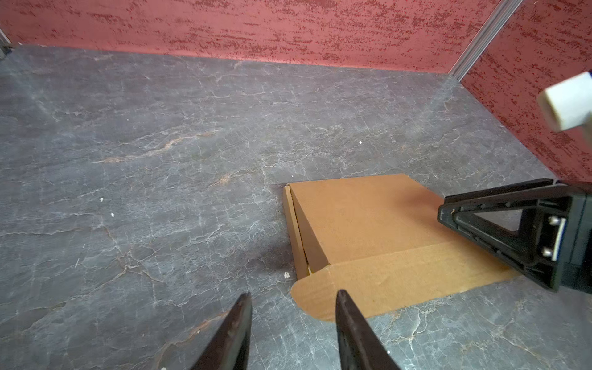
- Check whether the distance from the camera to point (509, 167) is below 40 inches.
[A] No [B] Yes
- B
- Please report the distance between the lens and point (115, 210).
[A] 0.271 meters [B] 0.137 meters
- A
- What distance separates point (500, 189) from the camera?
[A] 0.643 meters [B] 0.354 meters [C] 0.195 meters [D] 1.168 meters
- C
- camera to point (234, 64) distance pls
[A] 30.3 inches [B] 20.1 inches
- B
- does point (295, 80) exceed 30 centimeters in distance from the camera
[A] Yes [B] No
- A
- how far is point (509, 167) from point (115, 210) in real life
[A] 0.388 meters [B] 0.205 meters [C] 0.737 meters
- C
